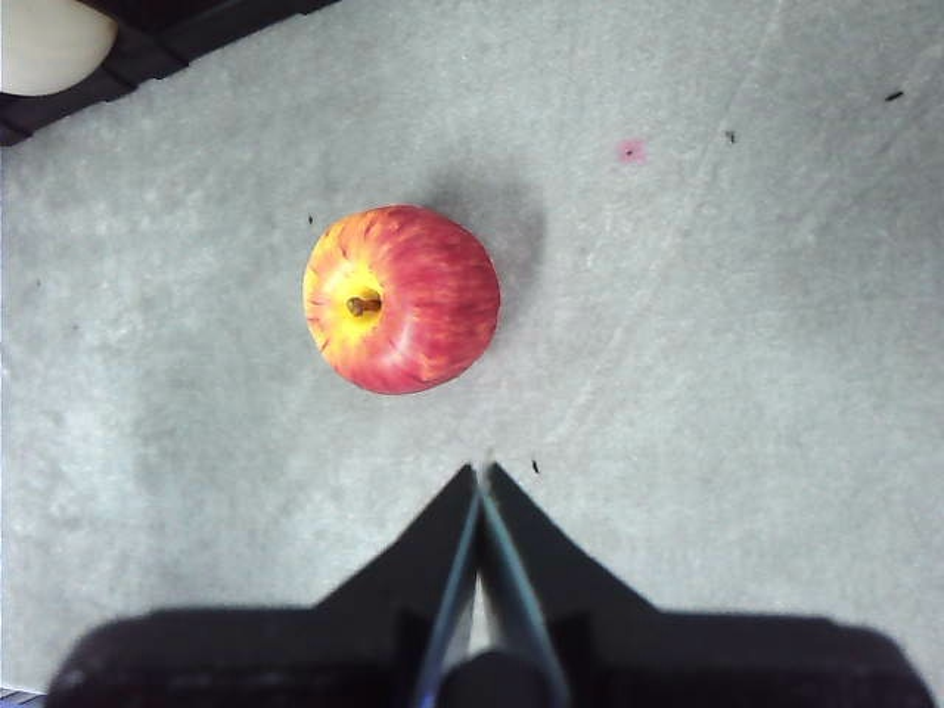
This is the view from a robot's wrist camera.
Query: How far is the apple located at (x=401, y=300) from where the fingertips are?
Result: 11.5 centimetres
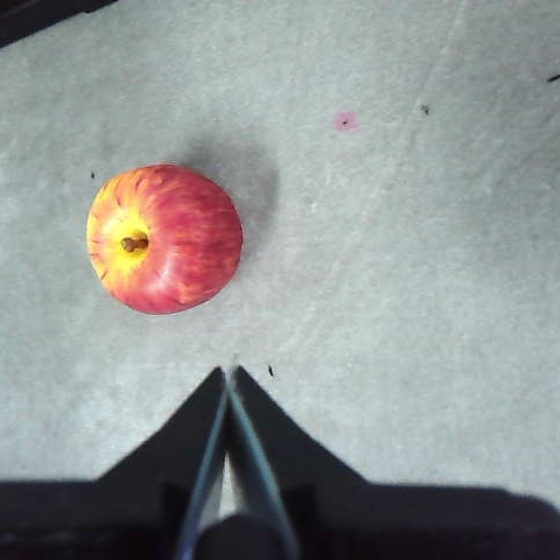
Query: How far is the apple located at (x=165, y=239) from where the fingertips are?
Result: 11.4 centimetres
